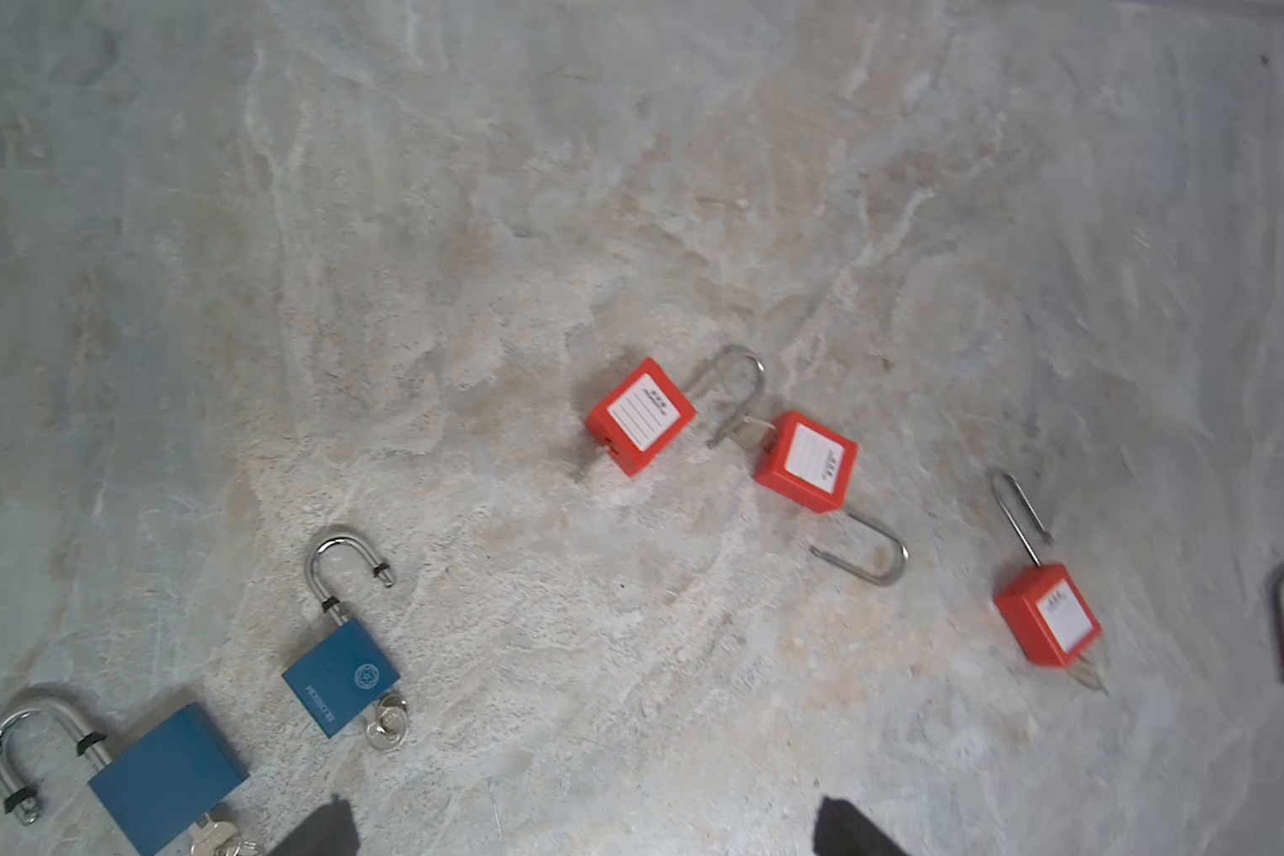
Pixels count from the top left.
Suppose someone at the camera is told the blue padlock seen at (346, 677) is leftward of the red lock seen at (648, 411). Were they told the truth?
yes

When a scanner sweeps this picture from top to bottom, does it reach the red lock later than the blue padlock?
no

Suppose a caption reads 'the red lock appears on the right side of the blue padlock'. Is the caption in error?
no

